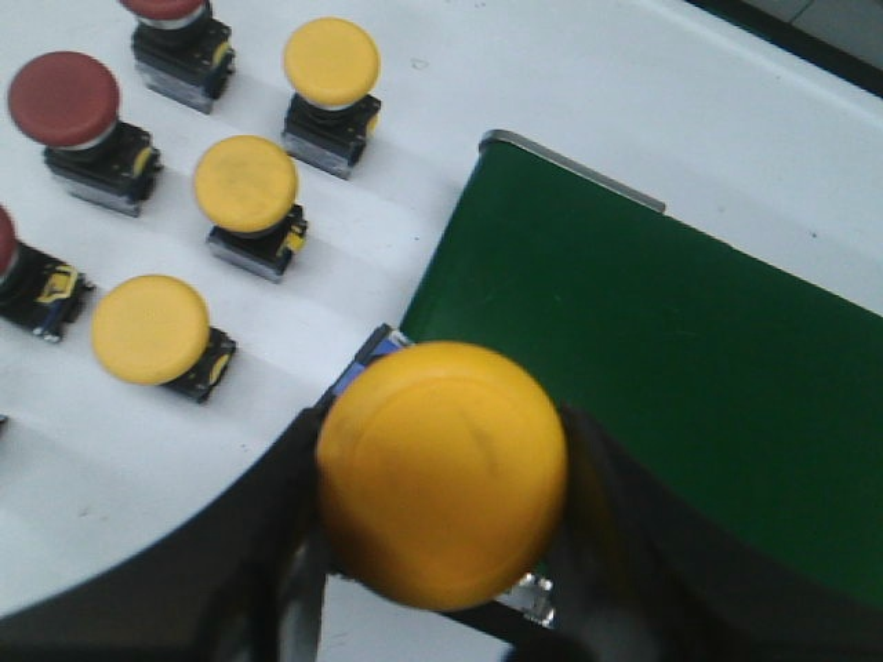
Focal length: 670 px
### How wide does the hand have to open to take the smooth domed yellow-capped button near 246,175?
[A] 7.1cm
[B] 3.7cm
B

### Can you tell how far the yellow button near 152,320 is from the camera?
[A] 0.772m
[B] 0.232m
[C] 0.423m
B

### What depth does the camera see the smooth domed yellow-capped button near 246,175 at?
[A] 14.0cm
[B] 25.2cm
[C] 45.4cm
B

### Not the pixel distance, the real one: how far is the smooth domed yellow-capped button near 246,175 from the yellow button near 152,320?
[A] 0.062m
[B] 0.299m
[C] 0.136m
A

